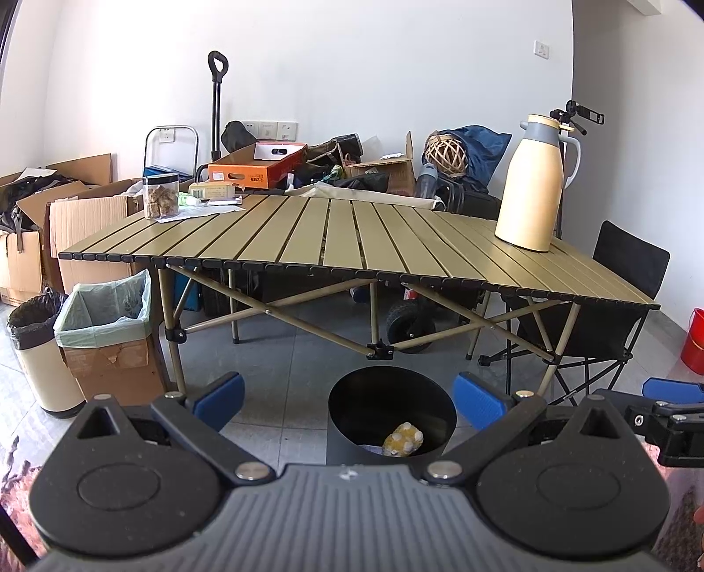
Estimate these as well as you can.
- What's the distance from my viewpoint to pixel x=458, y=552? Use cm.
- About 3.7 cm from the camera.
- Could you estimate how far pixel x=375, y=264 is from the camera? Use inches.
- About 17.7 in from the camera.
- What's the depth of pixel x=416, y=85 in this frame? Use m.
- Close to 1.231 m.
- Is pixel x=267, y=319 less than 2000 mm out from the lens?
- Yes
